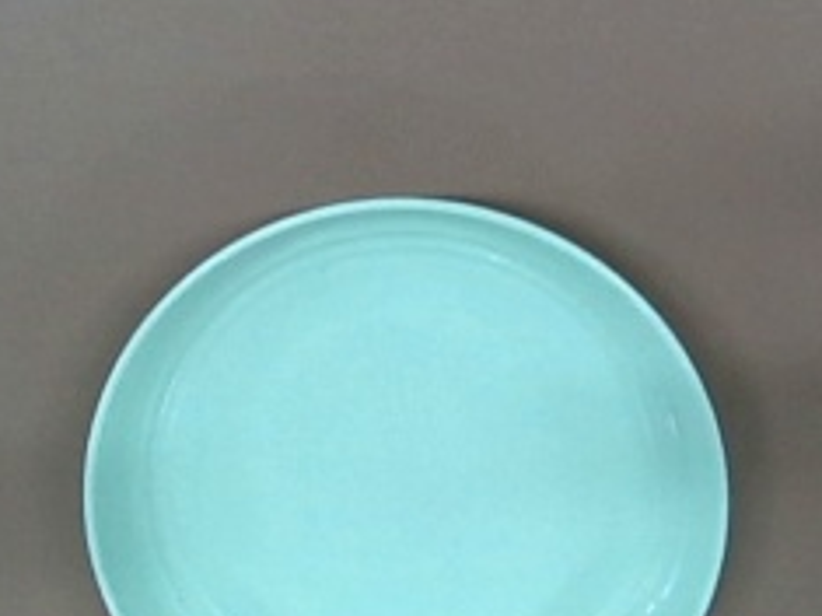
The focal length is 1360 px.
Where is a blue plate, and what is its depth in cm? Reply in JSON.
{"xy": [407, 488], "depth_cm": 43.8}
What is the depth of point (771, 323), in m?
0.426
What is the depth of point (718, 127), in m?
0.415
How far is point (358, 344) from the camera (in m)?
0.429
